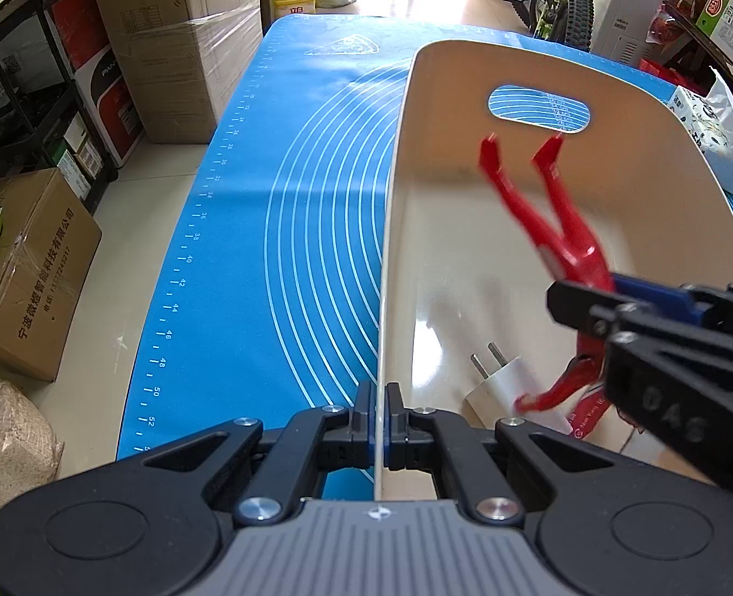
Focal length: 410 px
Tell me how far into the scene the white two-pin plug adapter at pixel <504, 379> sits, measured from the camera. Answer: 191 millimeters
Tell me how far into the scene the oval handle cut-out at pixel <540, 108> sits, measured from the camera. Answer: 374 millimeters
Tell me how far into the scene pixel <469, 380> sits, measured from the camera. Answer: 237 millimeters
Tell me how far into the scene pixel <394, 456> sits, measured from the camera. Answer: 92 millimeters
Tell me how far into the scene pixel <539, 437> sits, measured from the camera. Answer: 76 millimeters
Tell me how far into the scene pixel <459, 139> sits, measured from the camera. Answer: 282 millimeters
